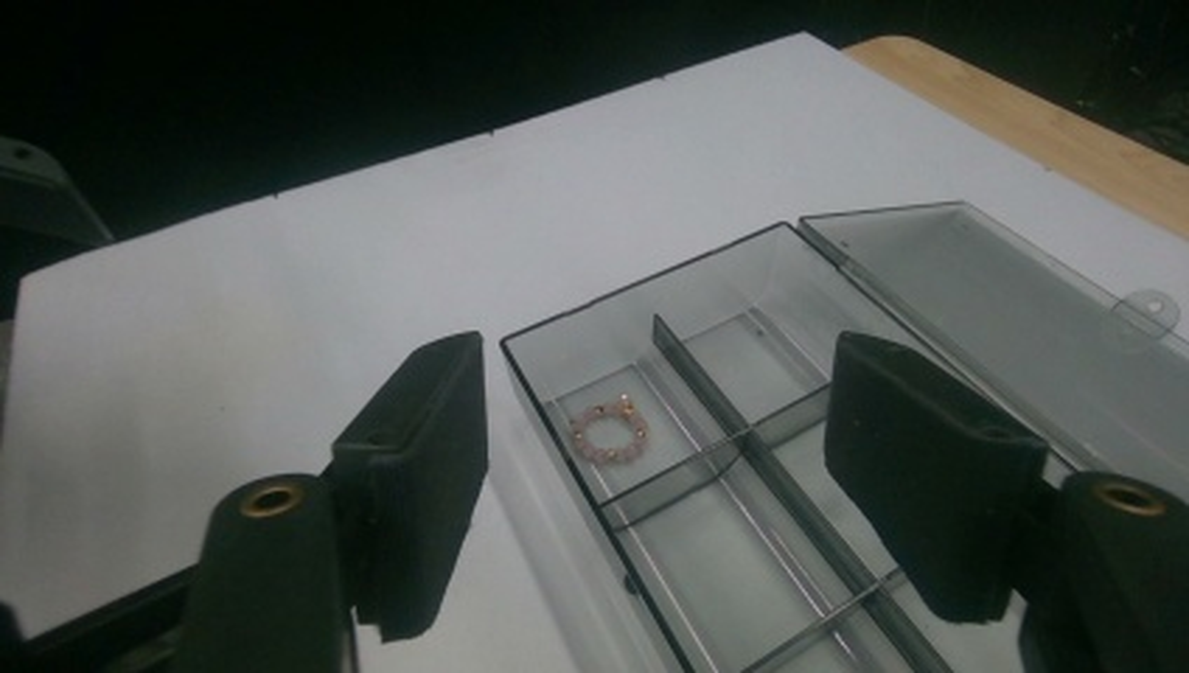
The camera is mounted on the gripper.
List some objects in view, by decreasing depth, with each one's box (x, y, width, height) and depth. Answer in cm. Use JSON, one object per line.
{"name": "pink beaded bracelet", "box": [572, 395, 76, 70], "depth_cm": 24.3}
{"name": "clear plastic compartment box", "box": [502, 205, 687, 465], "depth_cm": 24.0}

